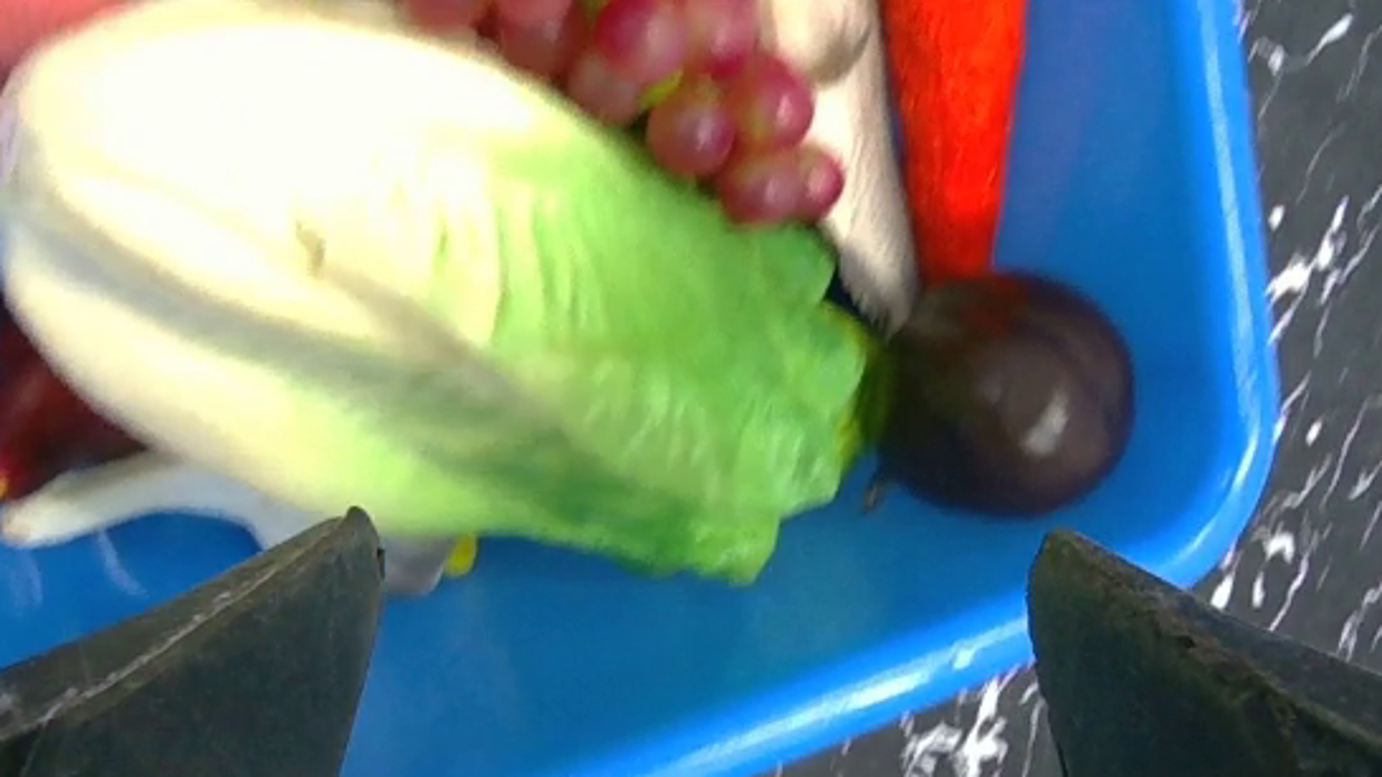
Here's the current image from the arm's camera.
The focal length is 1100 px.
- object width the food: 9 cm
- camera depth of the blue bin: 24 cm
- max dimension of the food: 15 cm
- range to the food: 17 cm
